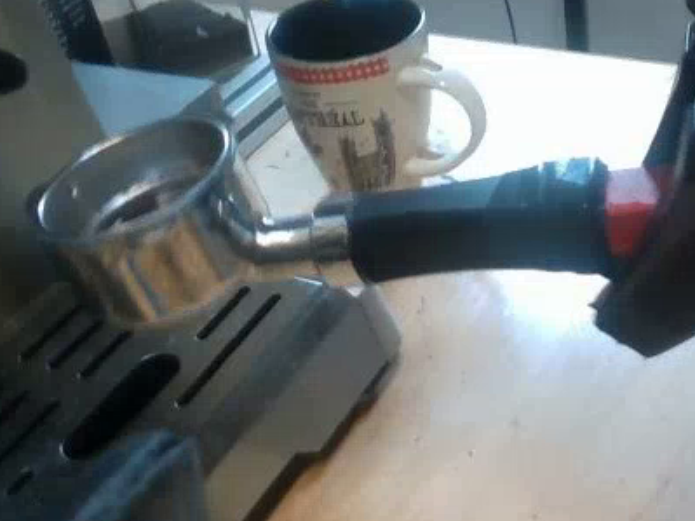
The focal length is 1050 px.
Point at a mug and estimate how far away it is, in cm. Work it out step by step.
Location: (359, 96)
Edges: (293, 127), (427, 60)
Size in the image = sqrt((427 - 293)^2 + (127 - 60)^2) = 150 px
True size ≈ 7.5 cm
Depth = focal length * true size / size in the image = 1050 * 7.5 / 150 = 52.5 cm
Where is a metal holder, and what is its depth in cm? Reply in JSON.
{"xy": [457, 227], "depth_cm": 29.0}
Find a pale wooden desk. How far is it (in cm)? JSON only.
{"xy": [594, 471], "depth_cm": 41.8}
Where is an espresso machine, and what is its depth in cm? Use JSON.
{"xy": [107, 401], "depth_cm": 39.3}
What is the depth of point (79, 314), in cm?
43.6
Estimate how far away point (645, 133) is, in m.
0.617
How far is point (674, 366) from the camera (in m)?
0.460
